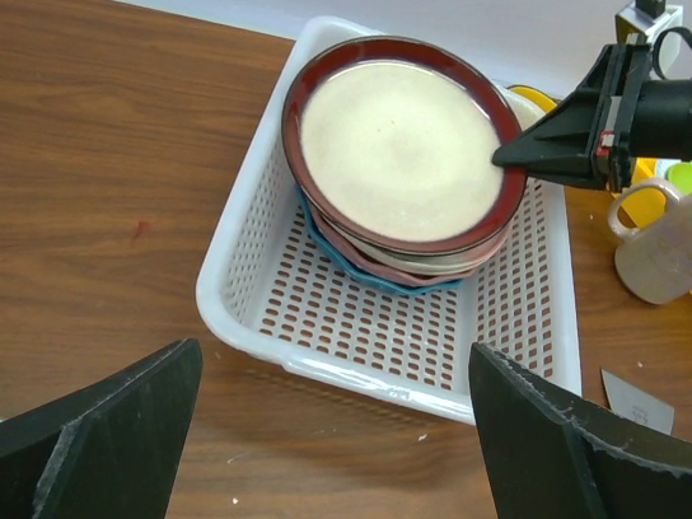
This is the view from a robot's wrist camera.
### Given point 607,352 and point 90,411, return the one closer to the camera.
In this photo, of point 607,352 and point 90,411, the one closer to the camera is point 90,411.

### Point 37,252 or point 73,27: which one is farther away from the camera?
In this photo, of point 37,252 and point 73,27, the more distant one is point 73,27.

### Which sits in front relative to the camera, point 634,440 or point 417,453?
Of point 634,440 and point 417,453, the one in front from the camera's view is point 634,440.

